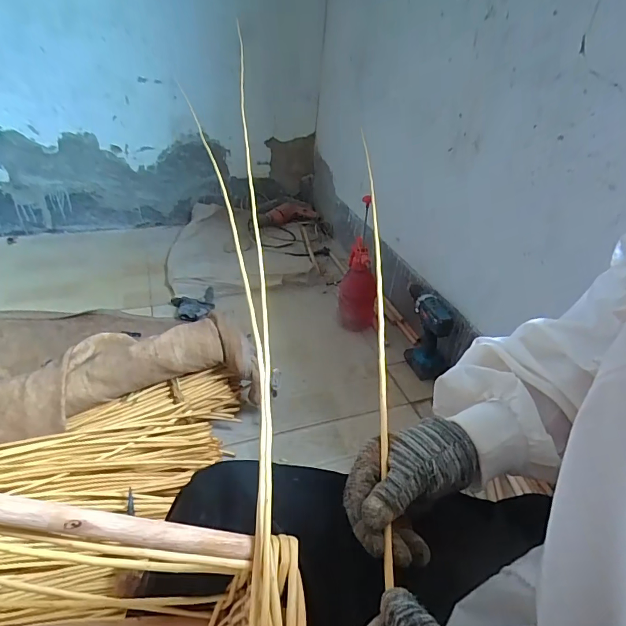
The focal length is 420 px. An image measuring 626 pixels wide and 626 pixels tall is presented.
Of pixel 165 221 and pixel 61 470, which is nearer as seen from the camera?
pixel 61 470

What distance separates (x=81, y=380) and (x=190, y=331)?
222 mm

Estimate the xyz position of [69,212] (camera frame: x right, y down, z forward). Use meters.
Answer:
(-0.993, -0.409, 1.711)

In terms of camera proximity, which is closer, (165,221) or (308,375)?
(308,375)

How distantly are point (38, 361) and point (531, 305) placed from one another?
47.05 inches

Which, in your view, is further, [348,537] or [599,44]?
[599,44]

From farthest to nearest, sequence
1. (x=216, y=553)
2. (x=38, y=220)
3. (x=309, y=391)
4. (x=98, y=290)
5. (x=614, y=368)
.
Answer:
(x=38, y=220)
(x=98, y=290)
(x=309, y=391)
(x=216, y=553)
(x=614, y=368)

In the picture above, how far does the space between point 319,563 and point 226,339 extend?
58.0cm

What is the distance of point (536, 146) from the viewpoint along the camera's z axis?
816 millimetres

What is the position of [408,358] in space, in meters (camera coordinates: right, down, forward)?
(0.275, 0.130, 1.207)

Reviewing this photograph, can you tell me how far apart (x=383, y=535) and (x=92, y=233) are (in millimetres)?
1837

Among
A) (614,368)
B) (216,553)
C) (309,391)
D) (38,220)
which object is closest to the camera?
(614,368)

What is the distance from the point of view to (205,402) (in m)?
0.893

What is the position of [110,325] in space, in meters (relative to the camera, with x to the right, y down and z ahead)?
(-0.610, 0.039, 1.265)

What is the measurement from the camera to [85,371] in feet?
2.667

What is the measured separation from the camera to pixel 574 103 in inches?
29.41

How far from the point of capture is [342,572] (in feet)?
1.098

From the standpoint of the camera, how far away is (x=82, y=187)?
1.695 m

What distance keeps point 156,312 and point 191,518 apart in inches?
43.17

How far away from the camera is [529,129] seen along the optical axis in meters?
0.826

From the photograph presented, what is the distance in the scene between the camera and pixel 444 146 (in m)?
1.153

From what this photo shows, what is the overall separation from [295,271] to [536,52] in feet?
3.107

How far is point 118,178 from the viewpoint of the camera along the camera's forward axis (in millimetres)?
1732
